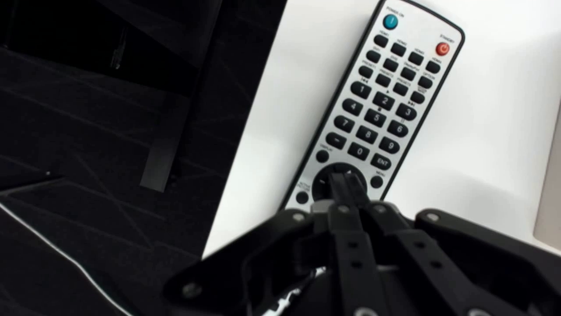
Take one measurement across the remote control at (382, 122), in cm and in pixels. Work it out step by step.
Physical span ≈ 5.2 cm
Opposite edges: (332, 98), (414, 137)
Apparent span = sqrt((414 - 332)^2 + (137 - 98)^2) = 91 px
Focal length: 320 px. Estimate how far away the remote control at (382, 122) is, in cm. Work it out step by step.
Depth = focal length * physical span / apparent span = 320 * 5.2 / 91 = 18.3 cm
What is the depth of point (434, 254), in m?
0.093
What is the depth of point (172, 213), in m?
0.892
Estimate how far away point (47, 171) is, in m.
0.871
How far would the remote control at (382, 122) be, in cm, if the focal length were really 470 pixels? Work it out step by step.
Depth = focal length * physical span / apparent span = 470 * 5.2 / 91 = 26.9 cm
